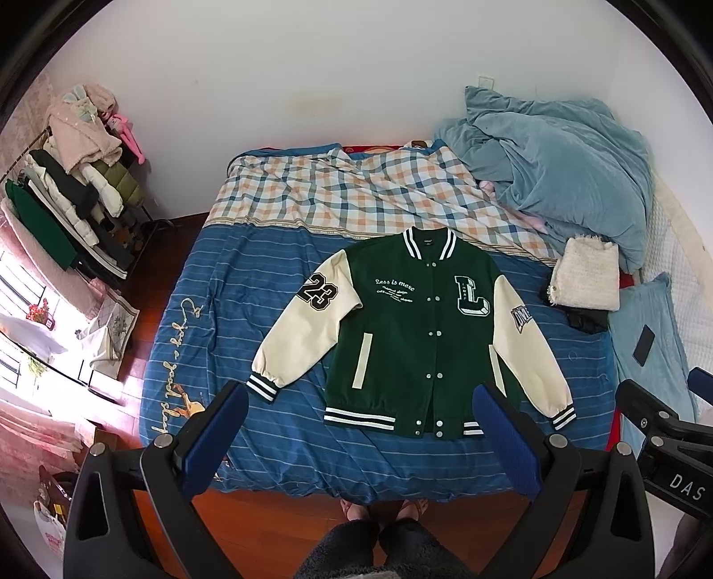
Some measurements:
the green varsity jacket at [415, 339] or the blue striped bedspread at [250, 285] nearer to camera The green varsity jacket, by the look of it.
Which has more distance from the camera: the spot at pixel [370, 149] or the spot at pixel [211, 228]? Looks like the spot at pixel [370, 149].
Does the spot at pixel [227, 168] appear closer to the camera than the spot at pixel [282, 336] in this picture? no
Please tell me the depth of the spot at pixel [303, 393] as seen from the camera. [cm] Close to 65.1 cm.
the spot at pixel [175, 155] further from lens than the spot at pixel [263, 444] yes
